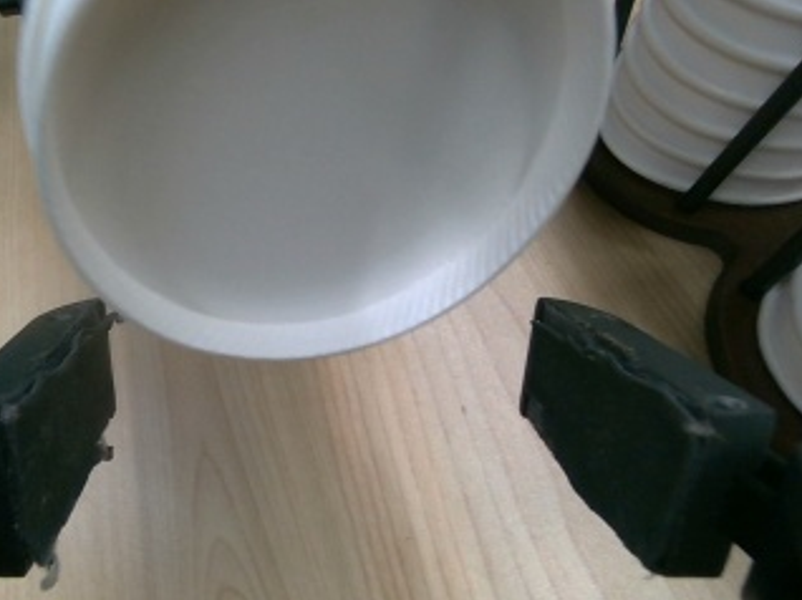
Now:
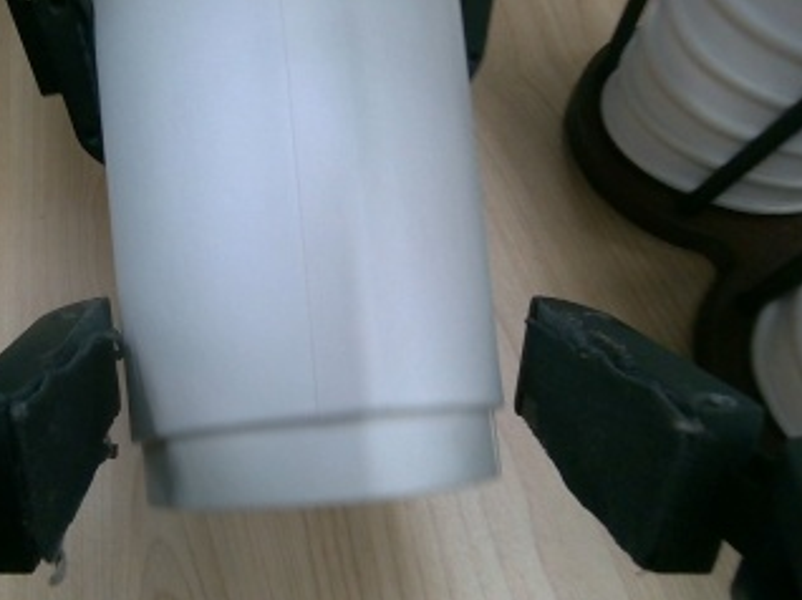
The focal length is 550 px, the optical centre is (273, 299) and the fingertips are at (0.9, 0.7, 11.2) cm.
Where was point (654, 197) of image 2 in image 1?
[655, 199]
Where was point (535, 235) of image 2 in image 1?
[546, 243]
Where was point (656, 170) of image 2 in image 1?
[653, 174]
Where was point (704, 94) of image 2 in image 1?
[684, 103]
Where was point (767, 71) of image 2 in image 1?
[736, 78]
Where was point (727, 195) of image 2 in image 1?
[722, 190]
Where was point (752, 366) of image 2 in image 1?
[760, 346]
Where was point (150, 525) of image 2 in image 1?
[210, 526]
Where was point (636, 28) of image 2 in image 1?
[621, 49]
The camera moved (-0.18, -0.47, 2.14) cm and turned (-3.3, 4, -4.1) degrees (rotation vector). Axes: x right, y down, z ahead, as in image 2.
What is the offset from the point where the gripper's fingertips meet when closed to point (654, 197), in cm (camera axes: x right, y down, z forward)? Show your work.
In image 1: (655, 199)
Lens distortion: small
Without the rotation = (655, 199) rotated by (3.3, -4, 4.1) degrees = (611, 197)
Parallax in x = 611 − 654 = -43 px
Pixels from centre = 611 − 273 = 338 px
Depth = (focal length × move right − pixels from centre × move ahead) / parallax = (550 × (-0.18) − 338 × 2.14) / (-43) = (-99 − 723.32) / (-43) = -822.32 / (-43) = 19.1 cm
Right of the camera ≈ 13.4 cm
Down from the camera ≈ -3.6 cm
From the fingertips = (right, down, depth) − fingertips = (13.4, -3.6, 19.1) − (0.9, 0.7, 11.2) = (12.5, -4.3, 7.9) cm
If I closed now, would that point be between the fingertips? no
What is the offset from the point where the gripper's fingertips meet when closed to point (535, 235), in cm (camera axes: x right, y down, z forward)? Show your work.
In image 1: (546, 243)
Lens distortion: small
Without the rotation = (546, 243) rotated by (3.3, -4, 4.1) degrees = (506, 231)
Parallax in x = 506 − 535 = -29 px
Pixels from centre = 506 − 273 = 233 px
Depth = (focal length × move right − pixels from centre × move ahead) / parallax = (550 × (-0.18) − 233 × 2.14) / (-29) = (-99 − 498.62) / (-29) = -597.62 / (-29) = 20.6 cm
Right of the camera = (x − centre x) × depth / focal length = (535 − 273) × 20.6 / 550 = 9.8 cm
Down from the camera = (y − centre y) × depth / focal length = (235 − 299) × 20.6 / 550 = -2.4 cm
From the fingertips = (right, down, depth) − fingertips = (9.8, -2.4, 20.6) − (0.9, 0.7, 11.2) = (8.9, -3.1, 9.4) cm
If I closed now, would that point be between the fingertips? no
